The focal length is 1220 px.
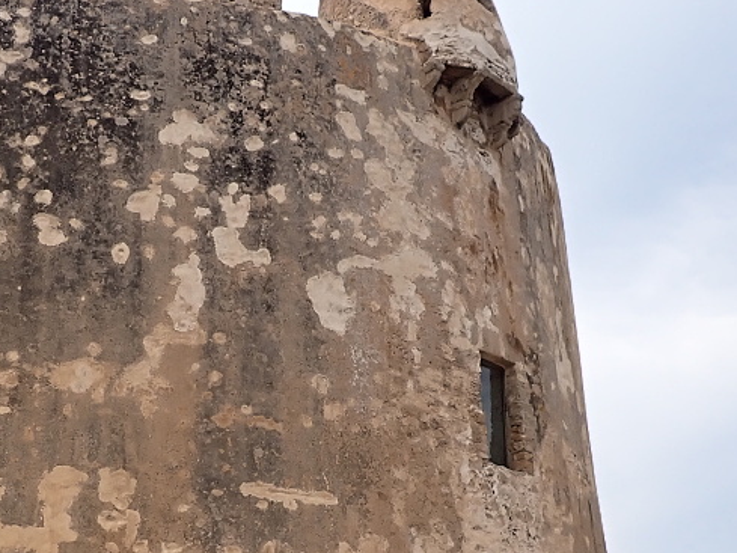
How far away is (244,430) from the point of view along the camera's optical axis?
364 inches

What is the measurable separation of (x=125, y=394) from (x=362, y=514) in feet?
6.75

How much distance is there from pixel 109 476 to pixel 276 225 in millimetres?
2593

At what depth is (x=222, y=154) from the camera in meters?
10.2

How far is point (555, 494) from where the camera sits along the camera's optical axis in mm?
11306

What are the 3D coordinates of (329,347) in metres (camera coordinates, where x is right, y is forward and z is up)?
(-0.32, 9.89, -0.57)

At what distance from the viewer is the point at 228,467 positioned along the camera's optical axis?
906cm

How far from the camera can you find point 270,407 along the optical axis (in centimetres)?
942

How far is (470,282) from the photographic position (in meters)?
11.1

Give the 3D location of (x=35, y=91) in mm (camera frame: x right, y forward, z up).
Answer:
(-2773, 10128, 1549)

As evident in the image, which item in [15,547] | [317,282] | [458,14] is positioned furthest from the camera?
[458,14]

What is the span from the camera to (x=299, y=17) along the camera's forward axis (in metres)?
11.3

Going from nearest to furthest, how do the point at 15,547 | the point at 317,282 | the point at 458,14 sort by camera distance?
1. the point at 15,547
2. the point at 317,282
3. the point at 458,14

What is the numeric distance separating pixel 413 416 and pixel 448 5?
13.8 ft

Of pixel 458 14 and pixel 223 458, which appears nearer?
pixel 223 458

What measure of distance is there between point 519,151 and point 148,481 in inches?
224

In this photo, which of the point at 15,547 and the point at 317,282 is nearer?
the point at 15,547

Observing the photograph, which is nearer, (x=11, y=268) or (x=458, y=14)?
(x=11, y=268)

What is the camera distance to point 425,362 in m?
10.4

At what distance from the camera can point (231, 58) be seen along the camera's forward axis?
10.7 m

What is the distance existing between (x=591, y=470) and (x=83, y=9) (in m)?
6.66

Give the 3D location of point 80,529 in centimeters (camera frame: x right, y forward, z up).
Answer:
(-207, 855, -182)

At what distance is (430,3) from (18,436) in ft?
19.5
